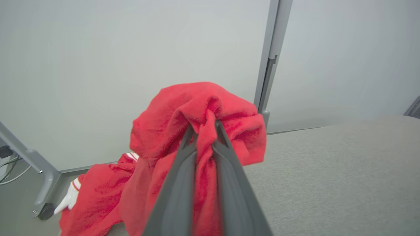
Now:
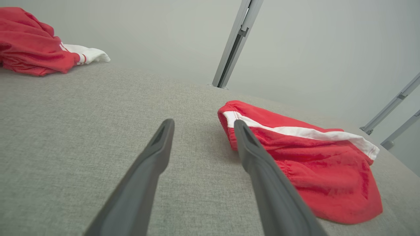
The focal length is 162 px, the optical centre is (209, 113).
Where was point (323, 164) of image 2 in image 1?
out of view
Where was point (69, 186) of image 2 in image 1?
out of view
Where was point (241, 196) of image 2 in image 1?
out of view
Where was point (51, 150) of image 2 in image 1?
out of view
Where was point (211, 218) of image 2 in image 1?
out of view
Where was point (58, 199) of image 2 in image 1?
out of view
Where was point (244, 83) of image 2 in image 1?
[283, 101]
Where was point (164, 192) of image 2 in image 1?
out of view
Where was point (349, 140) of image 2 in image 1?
out of view
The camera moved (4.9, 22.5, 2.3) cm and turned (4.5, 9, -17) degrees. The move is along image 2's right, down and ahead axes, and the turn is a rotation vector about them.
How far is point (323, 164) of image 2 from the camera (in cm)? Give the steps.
Match in image 1: out of view, so can't triangulate
Depth by eye ≈ 22.3 cm
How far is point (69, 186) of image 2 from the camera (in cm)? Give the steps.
Match in image 1: out of view, so can't triangulate
Depth by eye ≈ 14.0 cm
